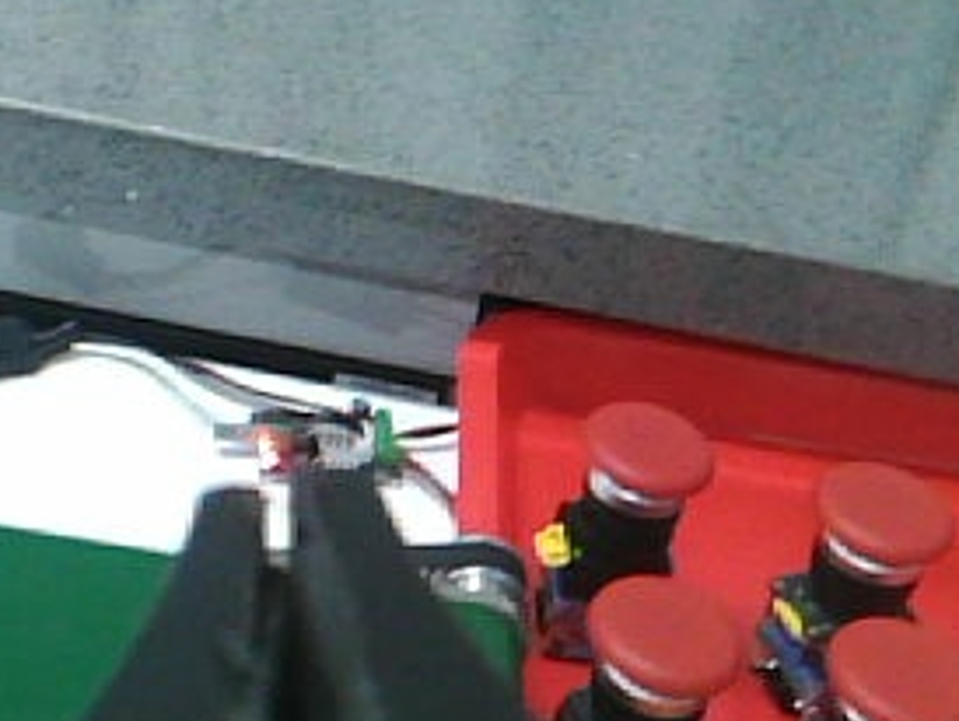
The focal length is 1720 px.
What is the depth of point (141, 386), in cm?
61.4
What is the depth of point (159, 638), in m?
0.092
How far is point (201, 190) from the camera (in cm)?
59.1
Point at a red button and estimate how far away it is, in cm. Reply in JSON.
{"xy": [666, 635], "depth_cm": 42.6}
